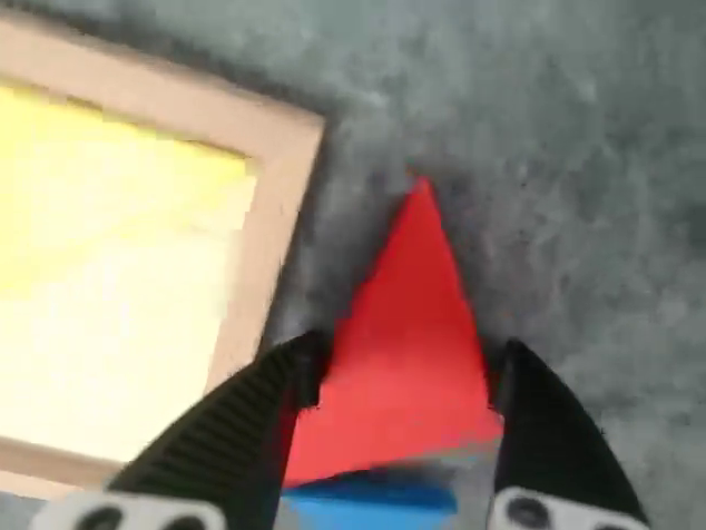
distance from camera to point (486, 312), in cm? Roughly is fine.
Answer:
12 centimetres.
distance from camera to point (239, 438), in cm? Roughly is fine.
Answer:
9 centimetres.
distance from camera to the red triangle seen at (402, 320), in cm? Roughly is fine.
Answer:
11 centimetres.
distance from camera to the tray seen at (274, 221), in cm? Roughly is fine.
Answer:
10 centimetres.
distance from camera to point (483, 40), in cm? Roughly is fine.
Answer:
9 centimetres.
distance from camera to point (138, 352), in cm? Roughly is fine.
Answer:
13 centimetres.
